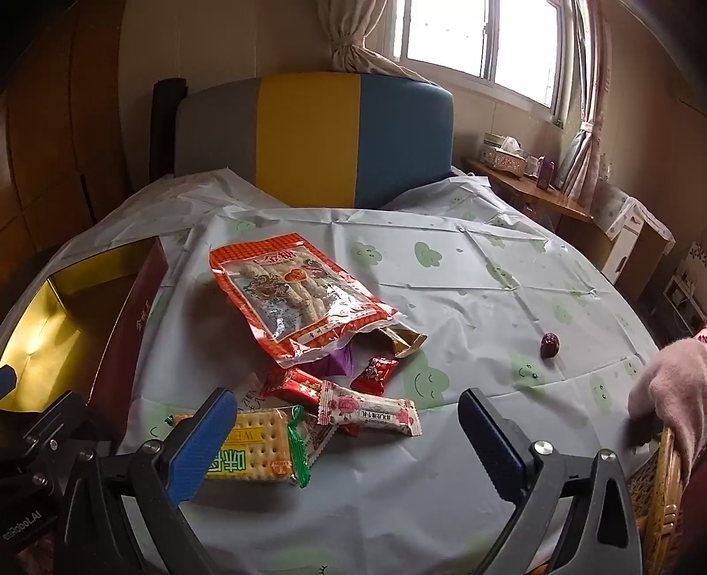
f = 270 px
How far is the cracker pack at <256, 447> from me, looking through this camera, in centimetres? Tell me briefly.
Maybe 15.3 cm.
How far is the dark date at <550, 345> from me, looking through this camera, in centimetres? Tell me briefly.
Maybe 25.1 cm.
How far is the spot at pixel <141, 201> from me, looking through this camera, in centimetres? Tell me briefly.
Maybe 61.1 cm.
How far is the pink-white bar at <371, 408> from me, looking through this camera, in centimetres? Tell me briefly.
Maybe 18.9 cm.
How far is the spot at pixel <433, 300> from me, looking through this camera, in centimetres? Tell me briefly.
Maybe 32.3 cm.
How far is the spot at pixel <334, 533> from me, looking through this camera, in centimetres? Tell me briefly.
Maybe 13.5 cm.
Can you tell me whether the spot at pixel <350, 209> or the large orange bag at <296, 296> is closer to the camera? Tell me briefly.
The large orange bag at <296, 296> is the nearer one.
